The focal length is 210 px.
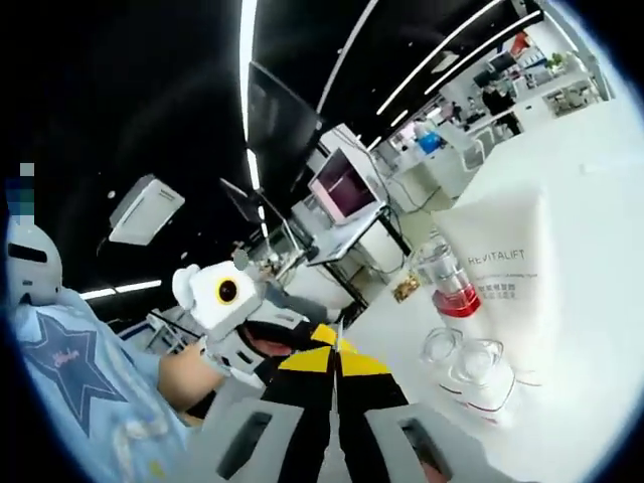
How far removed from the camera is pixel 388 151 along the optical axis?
4.17 meters

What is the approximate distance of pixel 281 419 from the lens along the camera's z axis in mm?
47

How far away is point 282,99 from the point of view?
501mm

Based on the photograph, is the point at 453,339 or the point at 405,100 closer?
the point at 453,339

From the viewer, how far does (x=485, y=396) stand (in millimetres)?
74

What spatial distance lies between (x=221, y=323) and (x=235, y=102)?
2513 millimetres

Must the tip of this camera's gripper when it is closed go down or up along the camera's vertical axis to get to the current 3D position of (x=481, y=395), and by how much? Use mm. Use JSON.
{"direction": "down", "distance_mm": 23}

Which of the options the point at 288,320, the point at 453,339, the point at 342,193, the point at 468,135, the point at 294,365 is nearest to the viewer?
the point at 294,365

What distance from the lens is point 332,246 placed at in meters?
0.74

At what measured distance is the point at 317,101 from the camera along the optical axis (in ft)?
9.20

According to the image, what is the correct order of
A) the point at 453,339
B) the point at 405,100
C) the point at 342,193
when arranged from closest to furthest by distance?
the point at 453,339, the point at 342,193, the point at 405,100

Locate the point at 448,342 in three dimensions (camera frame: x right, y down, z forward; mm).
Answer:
(68, 55, 107)

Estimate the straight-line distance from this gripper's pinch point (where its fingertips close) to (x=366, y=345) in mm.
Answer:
271

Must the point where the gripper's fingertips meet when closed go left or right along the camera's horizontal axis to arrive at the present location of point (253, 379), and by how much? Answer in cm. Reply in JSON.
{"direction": "left", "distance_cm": 8.2}

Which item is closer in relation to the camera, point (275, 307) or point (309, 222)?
point (275, 307)

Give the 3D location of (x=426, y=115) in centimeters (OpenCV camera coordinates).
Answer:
(199.5, -302.2, 368.2)

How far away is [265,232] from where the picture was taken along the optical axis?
4768mm

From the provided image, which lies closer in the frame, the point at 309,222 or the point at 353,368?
the point at 353,368

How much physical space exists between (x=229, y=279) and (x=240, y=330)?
2.26 inches

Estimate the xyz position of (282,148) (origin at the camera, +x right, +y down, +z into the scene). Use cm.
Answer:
(-21.2, -41.1, 75.4)

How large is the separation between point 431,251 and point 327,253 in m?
0.60

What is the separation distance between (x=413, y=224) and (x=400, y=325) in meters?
2.93

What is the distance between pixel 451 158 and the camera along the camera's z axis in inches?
86.74

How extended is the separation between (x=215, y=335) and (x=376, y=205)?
24.11 inches

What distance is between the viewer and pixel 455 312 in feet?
0.40

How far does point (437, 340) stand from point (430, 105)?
203.88 inches

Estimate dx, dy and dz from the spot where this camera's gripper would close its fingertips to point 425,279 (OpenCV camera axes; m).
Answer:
(0.050, -0.037, 0.008)
